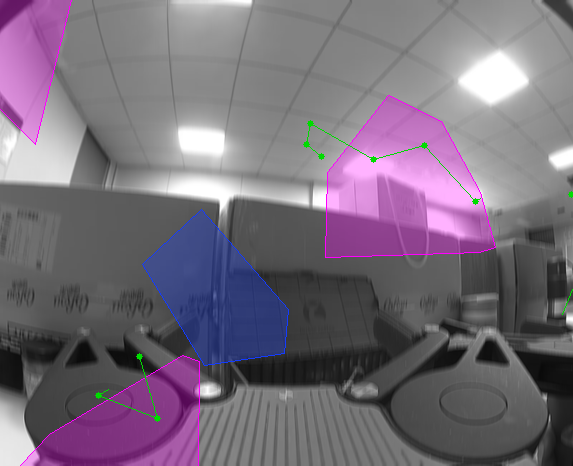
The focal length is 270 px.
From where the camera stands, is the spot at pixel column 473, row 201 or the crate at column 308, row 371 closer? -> The crate at column 308, row 371.
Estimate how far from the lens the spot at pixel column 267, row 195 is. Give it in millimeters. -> That's 4146 mm.
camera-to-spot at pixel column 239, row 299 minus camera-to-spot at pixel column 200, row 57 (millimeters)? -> Just about -1416 mm.
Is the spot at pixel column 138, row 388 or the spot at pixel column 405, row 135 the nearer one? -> That would be the spot at pixel column 138, row 388.
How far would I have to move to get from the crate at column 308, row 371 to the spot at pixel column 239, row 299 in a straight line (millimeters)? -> roughly 109 mm
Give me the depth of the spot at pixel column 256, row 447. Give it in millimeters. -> Maybe 43 mm.
